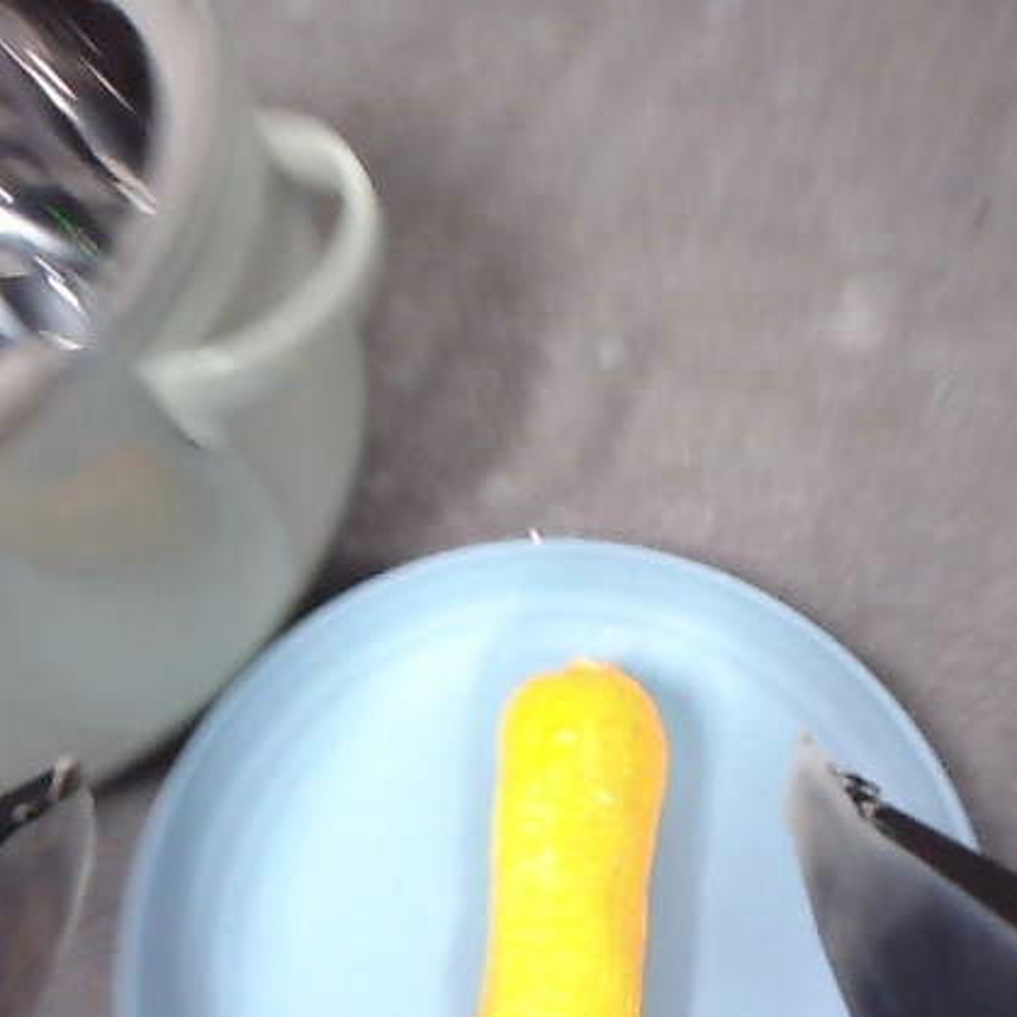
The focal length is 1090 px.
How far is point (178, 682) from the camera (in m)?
0.28
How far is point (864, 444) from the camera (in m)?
0.32
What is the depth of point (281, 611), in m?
0.30
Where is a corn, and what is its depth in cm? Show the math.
Location: (572, 889)
Edge pixels: (491, 905), (648, 921)
Size in the image = sqrt((648 - 491)^2 + (921 - 905)^2) = 158 px
Actual size ≈ 3.5 cm
Depth = focal length * actual size / size in the image = 1090 * 3.5 / 158 = 24.1 cm
